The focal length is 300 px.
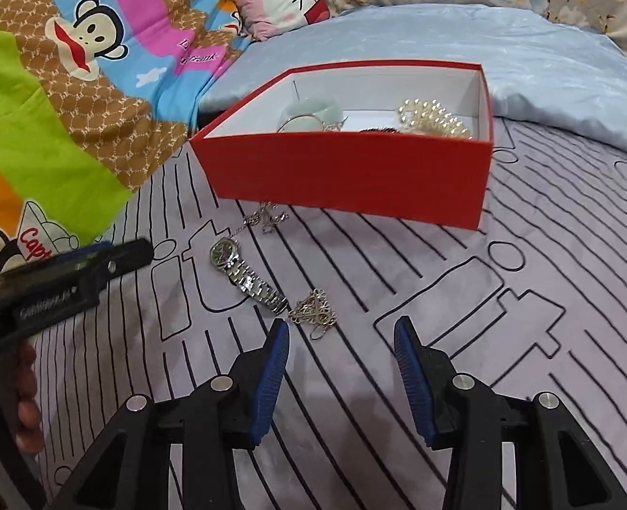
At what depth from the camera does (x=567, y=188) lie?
0.561 feet

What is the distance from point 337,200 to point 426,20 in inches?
29.98

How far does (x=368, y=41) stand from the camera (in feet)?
1.45

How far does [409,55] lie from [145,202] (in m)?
0.41

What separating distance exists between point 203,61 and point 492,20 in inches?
31.32

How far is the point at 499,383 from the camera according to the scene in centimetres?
11.3

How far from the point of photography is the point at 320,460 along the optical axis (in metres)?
0.12

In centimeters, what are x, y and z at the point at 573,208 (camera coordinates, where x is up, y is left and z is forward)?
(3.6, -19.6, 15.9)

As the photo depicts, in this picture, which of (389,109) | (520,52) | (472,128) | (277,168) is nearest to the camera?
(277,168)

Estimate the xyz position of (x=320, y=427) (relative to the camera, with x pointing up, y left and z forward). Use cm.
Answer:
(-8.4, -0.2, 12.7)

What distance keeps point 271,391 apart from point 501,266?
0.14 meters

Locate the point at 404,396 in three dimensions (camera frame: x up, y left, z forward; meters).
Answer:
(-0.068, -0.042, 0.126)

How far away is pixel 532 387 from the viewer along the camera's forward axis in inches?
4.14

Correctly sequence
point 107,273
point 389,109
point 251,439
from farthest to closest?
point 389,109 > point 107,273 > point 251,439

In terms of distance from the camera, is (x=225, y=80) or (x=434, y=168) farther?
(x=225, y=80)

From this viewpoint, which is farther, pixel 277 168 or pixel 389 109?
pixel 389 109

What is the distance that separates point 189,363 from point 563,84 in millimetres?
501

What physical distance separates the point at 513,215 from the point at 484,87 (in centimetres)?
11.0

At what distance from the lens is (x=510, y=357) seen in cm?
11.9

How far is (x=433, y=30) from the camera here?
0.47 meters

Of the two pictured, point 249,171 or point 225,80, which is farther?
point 225,80

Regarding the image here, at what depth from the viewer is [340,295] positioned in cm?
17.1

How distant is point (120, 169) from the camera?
39.5cm
